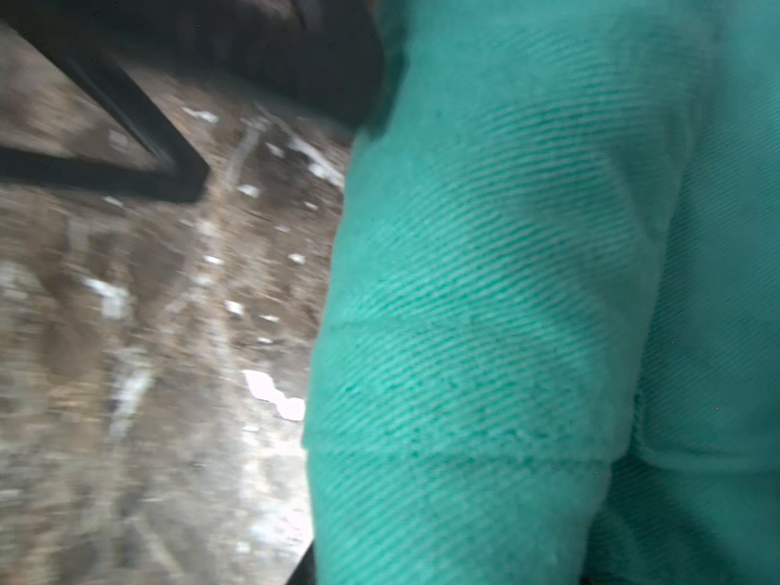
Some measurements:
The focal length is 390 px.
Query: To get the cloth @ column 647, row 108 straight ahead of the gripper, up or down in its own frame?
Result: up
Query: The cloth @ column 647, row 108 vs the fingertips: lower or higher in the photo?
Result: higher
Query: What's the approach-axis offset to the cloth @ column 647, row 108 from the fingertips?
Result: approx. 2.4 cm
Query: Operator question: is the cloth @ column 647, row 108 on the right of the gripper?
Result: yes
